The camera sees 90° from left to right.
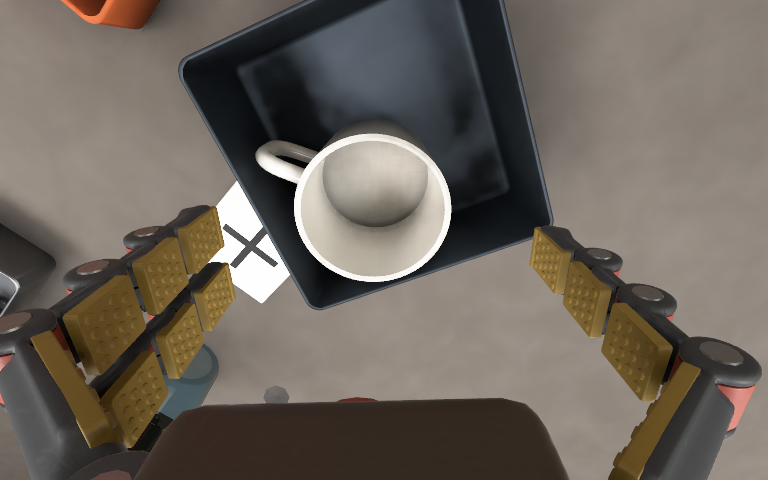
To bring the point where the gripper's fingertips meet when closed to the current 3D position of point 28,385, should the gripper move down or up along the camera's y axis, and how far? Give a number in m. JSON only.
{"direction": "down", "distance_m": 0.023}

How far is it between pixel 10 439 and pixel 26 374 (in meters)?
2.195

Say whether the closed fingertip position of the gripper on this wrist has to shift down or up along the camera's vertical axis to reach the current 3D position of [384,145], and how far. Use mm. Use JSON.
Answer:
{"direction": "up", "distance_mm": 80}

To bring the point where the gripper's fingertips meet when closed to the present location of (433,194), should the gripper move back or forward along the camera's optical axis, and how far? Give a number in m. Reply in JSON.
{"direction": "forward", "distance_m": 0.125}

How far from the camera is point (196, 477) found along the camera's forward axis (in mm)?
26

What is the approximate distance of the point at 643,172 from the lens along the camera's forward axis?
0.332 metres

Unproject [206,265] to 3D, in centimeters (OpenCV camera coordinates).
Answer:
(-7.5, 1.1, 16.5)

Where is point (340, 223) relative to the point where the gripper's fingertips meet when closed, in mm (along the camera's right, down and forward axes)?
(-34, -18, 154)

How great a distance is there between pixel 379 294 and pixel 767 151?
0.355 metres

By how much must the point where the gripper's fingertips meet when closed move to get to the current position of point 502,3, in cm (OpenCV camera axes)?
(6.4, -12.8, 3.4)

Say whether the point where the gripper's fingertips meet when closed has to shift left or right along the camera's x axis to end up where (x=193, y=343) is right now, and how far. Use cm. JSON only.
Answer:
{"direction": "left", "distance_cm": 6.6}

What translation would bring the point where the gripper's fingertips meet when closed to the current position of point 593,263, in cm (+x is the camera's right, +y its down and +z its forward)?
(7.4, 0.4, -3.7)

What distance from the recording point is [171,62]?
0.973ft

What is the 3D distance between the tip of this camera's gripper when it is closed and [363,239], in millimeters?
149

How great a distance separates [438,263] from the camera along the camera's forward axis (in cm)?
27.3

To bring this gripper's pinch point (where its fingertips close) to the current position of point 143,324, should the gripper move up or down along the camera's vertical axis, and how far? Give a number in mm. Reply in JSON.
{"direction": "down", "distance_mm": 20}

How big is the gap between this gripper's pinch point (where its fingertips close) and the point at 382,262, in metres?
0.115

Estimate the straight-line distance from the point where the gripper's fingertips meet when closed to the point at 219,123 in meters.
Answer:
0.145

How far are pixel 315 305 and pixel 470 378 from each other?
9.07 inches

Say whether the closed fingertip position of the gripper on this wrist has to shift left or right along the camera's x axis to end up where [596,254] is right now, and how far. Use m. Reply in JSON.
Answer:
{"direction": "right", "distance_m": 0.077}
